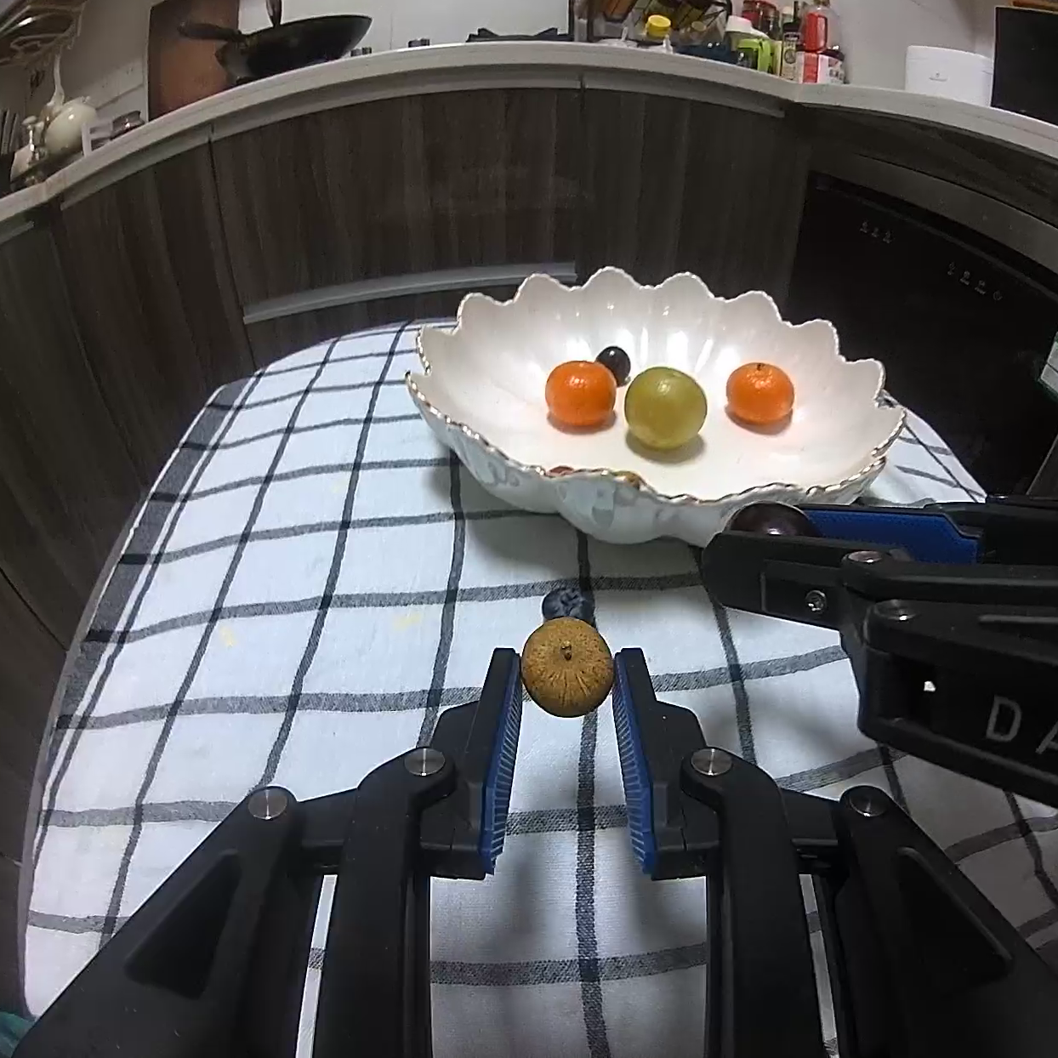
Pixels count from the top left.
- Is it a mistake to think the green fruit at (664, 403) is larger in real life than the brown rough-skinned fruit at (565, 660)?
- no
- If a torch held at the camera lights two identical objects, which ends up lit more weakly, the brown rough-skinned fruit at (565, 660) or the blueberry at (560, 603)?
- the blueberry
- Applying a synthetic depth-of-field filter focused right near the lens, which would lose more detail, the blueberry or the brown rough-skinned fruit at (565, 660)?
- the blueberry
- Sliding the camera sideways to centre the cloth at (315, 583), which way should it move, left or right?
- left
